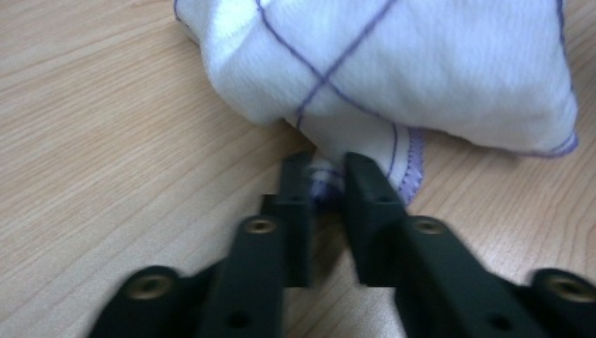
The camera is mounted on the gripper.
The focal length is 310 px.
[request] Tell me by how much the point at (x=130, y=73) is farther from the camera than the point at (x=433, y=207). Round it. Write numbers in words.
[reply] two centimetres
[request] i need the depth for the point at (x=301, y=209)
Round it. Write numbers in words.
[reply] seven centimetres
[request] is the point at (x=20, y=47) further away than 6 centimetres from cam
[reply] yep
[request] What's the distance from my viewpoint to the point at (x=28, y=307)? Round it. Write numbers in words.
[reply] nine centimetres
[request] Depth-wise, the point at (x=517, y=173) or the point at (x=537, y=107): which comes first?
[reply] the point at (x=537, y=107)
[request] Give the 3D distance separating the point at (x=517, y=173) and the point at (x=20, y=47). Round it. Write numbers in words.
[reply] twenty-three centimetres
